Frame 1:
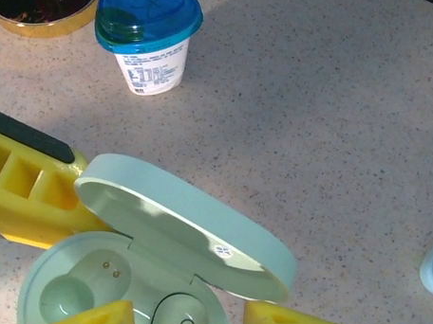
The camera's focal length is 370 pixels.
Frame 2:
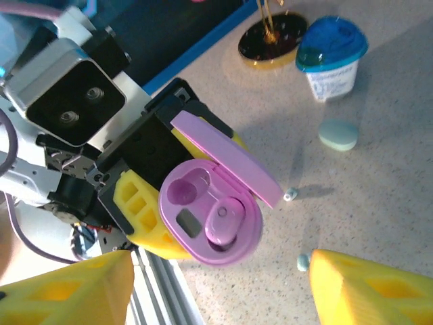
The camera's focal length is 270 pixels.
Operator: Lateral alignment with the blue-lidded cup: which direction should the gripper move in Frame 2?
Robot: right
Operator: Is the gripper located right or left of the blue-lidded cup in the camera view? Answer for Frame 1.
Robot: right
